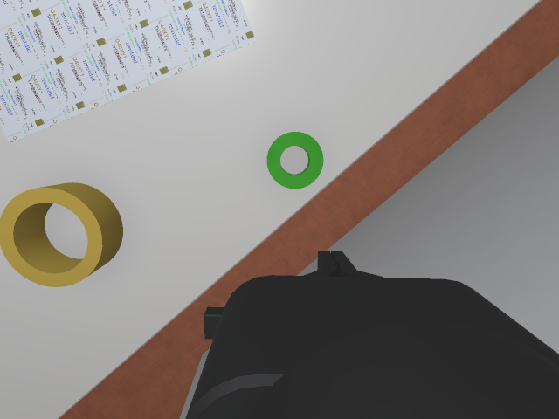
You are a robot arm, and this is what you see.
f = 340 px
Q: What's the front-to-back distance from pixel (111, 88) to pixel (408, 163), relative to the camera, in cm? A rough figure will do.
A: My estimate is 90 cm.
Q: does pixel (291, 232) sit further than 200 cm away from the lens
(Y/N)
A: N
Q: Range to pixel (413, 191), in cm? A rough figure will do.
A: Depth: 117 cm.
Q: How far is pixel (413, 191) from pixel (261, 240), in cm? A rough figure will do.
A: Best guess: 91 cm.
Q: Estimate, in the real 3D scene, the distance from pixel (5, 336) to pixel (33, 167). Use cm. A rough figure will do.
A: Somewhere around 22 cm.
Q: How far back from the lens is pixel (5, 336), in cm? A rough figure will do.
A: I'd say 42 cm.
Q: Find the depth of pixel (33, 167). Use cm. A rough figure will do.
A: It's 38 cm away.
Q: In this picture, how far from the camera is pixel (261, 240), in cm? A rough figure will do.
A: I'd estimate 40 cm.
